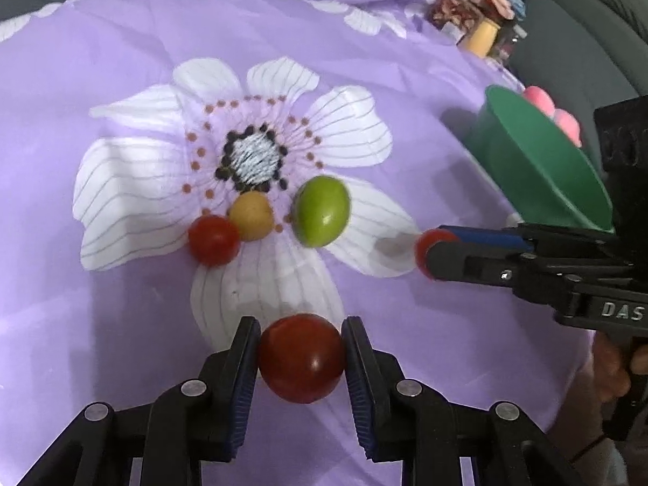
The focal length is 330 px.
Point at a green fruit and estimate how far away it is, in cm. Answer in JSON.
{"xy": [321, 207], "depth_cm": 18.4}
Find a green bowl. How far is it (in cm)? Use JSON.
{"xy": [542, 173], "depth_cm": 21.1}
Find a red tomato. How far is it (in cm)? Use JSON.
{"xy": [300, 353], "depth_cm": 10.2}
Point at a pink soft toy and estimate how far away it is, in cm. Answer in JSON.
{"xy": [534, 95], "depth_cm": 53.0}
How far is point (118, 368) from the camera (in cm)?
11.1
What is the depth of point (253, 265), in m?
0.18
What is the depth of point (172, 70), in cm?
21.5
